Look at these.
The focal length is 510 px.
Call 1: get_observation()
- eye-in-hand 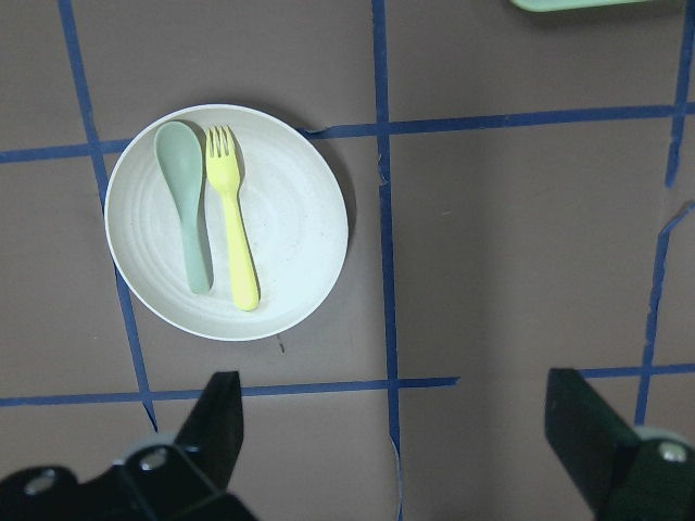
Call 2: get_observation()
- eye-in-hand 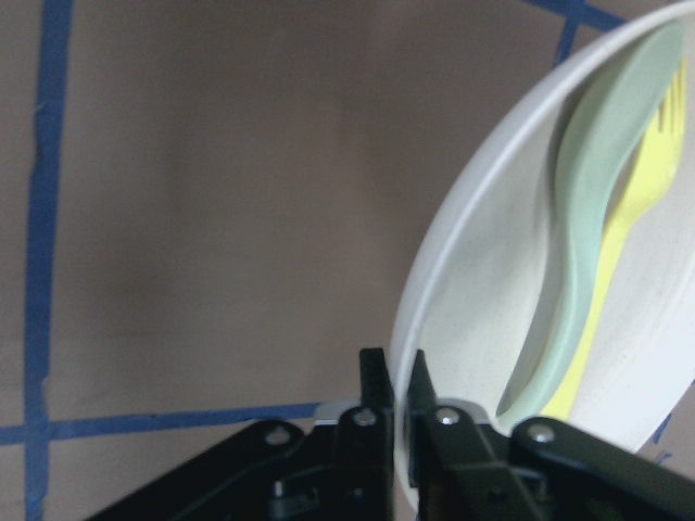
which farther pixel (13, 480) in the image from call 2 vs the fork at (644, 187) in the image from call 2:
pixel (13, 480) in the image from call 2
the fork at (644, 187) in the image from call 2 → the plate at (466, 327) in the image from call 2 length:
81 millimetres
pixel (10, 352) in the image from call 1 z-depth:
474 millimetres
